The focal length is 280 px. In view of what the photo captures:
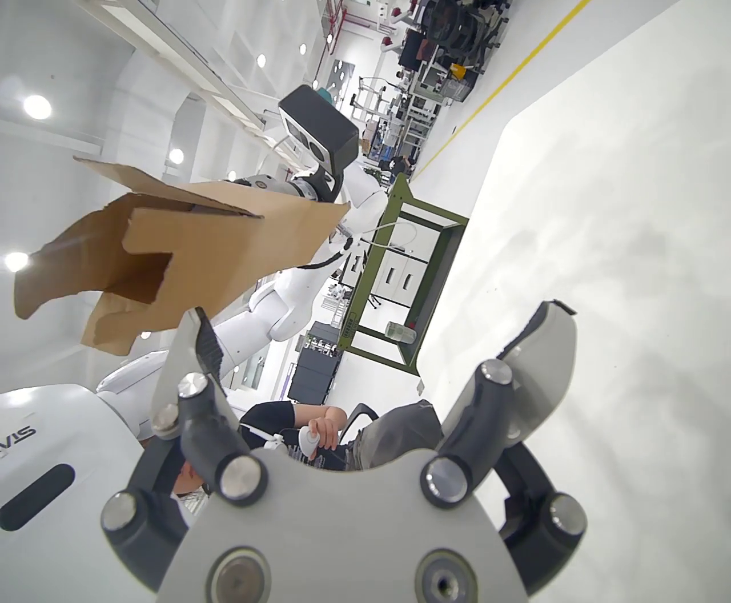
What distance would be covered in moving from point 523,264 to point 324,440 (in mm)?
686

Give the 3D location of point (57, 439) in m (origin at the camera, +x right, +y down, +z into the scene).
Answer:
(-0.296, 0.151, 0.252)

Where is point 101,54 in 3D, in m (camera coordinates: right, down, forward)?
(-2.801, -2.656, 2.750)

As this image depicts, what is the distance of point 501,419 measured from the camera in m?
0.069

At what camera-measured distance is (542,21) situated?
1.987 m

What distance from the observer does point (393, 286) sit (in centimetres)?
195.6

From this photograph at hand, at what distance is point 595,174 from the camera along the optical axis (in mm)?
281

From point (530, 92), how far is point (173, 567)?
2755mm

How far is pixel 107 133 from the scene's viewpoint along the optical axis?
313.4cm

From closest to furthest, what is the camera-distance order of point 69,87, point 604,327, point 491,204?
point 604,327
point 491,204
point 69,87

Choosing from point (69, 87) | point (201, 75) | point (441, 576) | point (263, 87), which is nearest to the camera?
point (441, 576)

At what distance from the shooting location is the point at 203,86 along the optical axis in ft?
12.433

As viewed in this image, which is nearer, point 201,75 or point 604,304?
point 604,304

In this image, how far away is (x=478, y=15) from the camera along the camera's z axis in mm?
3148

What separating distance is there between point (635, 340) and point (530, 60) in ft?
9.673

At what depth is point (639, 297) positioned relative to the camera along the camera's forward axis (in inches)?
7.93

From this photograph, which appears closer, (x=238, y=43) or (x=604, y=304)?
(x=604, y=304)

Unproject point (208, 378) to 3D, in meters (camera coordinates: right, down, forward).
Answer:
(-0.042, 0.026, 0.080)

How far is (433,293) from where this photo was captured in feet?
4.234

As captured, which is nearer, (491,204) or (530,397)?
(530,397)

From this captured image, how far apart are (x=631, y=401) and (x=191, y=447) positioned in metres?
0.282

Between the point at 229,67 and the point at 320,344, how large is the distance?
465.2cm

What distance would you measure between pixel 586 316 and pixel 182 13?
16.784ft
